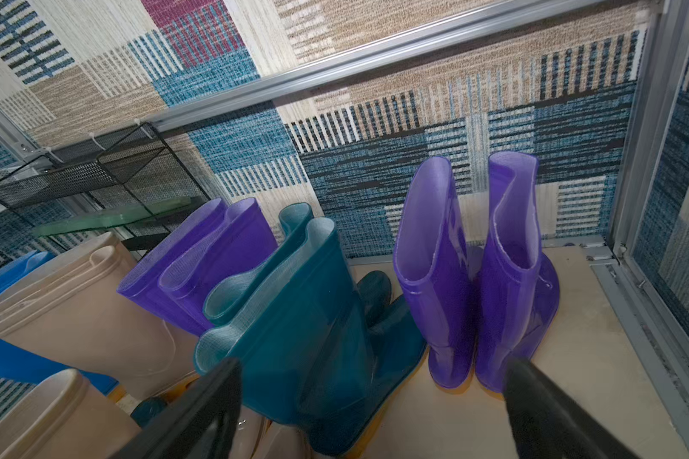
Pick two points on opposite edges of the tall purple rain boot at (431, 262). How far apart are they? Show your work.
Physical size ≈ 26.8 cm
Opposite edges: (415, 174), (455, 388)
Apparent size = √((455 - 415)² + (388 - 174)²) = 218 px
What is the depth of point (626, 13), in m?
0.37
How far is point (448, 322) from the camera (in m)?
0.28
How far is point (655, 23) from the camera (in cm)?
35.7
